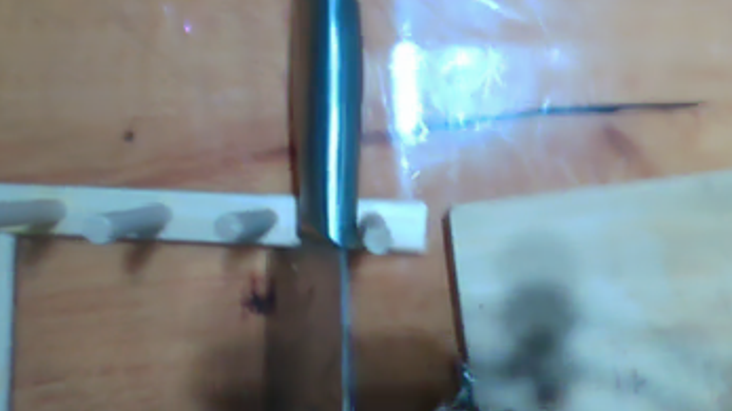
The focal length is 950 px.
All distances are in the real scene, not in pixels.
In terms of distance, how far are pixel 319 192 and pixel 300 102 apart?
0.036 metres

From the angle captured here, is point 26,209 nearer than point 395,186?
Yes

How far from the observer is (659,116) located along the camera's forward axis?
0.396m

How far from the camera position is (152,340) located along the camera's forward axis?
1.297ft

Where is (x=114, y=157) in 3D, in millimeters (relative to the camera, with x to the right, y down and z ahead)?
(-105, -20, 395)

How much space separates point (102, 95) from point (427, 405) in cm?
18.7

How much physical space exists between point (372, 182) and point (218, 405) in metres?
0.114

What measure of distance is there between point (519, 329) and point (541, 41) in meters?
0.118

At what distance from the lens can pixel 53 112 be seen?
1.294 ft

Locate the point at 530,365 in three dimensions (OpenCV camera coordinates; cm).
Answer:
(6.4, 6.3, 37.8)

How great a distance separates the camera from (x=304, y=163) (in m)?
0.338

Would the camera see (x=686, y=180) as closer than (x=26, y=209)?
No

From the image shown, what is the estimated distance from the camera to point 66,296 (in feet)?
1.296

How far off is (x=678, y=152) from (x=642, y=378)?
9.3 cm

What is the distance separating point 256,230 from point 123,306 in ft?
0.226

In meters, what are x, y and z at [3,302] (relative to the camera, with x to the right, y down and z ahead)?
(-0.152, 0.041, 0.393)

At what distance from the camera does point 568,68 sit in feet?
1.299

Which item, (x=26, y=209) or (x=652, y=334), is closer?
(x=26, y=209)

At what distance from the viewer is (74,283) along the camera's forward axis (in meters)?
0.395

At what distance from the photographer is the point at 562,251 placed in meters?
0.378

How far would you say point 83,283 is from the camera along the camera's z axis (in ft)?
1.296
